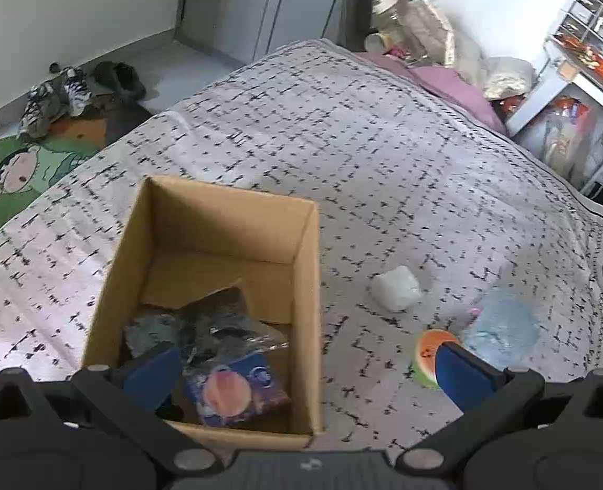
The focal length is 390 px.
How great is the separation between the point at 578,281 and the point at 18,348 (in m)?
0.730

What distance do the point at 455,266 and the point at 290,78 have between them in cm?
40.9

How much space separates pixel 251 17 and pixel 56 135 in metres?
0.850

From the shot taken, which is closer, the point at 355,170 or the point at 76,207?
the point at 76,207

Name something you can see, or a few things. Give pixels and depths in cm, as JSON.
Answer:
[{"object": "glossy purple packet", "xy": [235, 387], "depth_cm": 28.2}, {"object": "bed", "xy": [366, 154], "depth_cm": 55.3}, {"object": "crumpled dark plastic bag", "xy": [203, 317], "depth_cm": 30.4}]

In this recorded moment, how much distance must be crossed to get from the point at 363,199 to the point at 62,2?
4.079 feet

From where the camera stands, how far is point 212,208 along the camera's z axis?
0.334 meters

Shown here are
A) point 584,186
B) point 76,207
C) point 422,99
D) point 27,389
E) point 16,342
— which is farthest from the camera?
point 584,186

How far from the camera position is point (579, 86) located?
0.596m

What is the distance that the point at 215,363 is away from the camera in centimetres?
28.8

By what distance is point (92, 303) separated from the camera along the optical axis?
0.323 meters

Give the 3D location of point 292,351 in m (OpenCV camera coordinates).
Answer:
(-0.008, 0.090, 0.323)

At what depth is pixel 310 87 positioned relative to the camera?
618 mm

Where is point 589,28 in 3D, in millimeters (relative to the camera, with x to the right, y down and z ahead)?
(749, -575, 694)

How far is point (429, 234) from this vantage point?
46.4cm

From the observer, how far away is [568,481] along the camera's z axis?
4.4cm

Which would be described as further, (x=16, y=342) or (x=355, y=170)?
(x=355, y=170)

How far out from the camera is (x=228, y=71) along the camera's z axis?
148.1 cm
